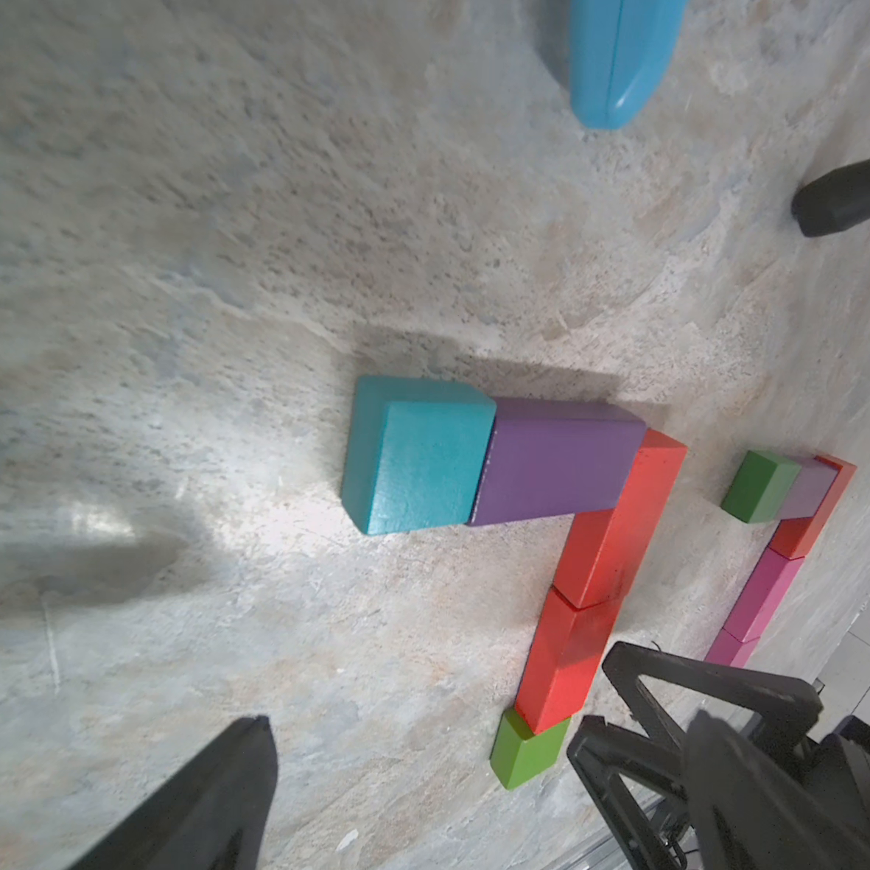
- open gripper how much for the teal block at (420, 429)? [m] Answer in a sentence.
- A grasp on the teal block at (420, 429) requires a jaw opening of about 0.030 m.
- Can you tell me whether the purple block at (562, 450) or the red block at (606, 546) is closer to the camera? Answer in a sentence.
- The purple block at (562, 450) and the red block at (606, 546) differ in depth, and the closer of them is the purple block.
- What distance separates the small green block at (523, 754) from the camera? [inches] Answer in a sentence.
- From where the picture was taken, the small green block at (523, 754) is about 7.8 in away.
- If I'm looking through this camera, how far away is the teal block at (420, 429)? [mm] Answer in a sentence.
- From the lens, the teal block at (420, 429) is about 103 mm away.
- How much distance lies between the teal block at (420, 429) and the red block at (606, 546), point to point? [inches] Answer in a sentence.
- The distance from the teal block at (420, 429) to the red block at (606, 546) is 3.5 in.
